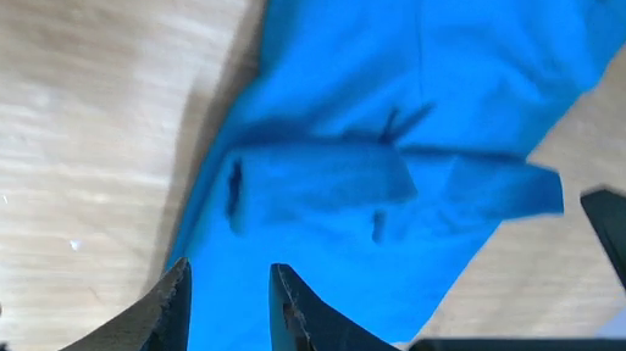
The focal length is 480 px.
<question>distance left right from fingers to the blue cloth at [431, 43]?
1. left 8.2 cm 2. right 8.2 cm</question>
<answer>2</answer>
<question>Forward distance along the tool axis, fingertips to the blue cloth?
1. 19.4 cm 2. 9.8 cm 3. 38.6 cm</question>
<answer>2</answer>
